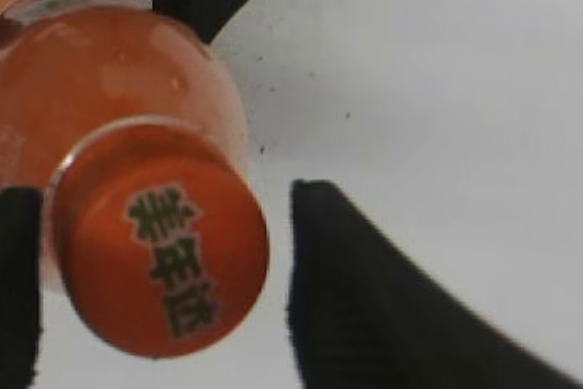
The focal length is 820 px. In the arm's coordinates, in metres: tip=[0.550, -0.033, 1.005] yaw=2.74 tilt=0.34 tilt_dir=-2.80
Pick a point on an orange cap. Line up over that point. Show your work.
Orange cap: pixel (159, 240)
Going straight down, the gripper lands at: (171, 250)
Error right in the picture ≈ -0.003 m
Error up in the picture ≈ 0.005 m
Picture right, in the arm's axes = (cos(yaw), sin(yaw)) = (cos(2.74), sin(2.74)) = (-0.920, 0.391)
Picture up, in the arm's axes = (-sin(yaw), cos(yaw)) = (-0.391, -0.920)
Move = error right × picture right + error up × picture up = -0.003 × (-0.920, 0.391) + 0.005 × (-0.391, -0.920) = (0.001, -0.006) m
Goal = tip + move = (0.550, -0.033) + (0.001, -0.006) = (0.551, -0.039) m
Length of the move = √(0.001² + (-0.006)²) = 0.006 m
Lined up already (within 0.02 m)? 0.006 < 0.02, so yes
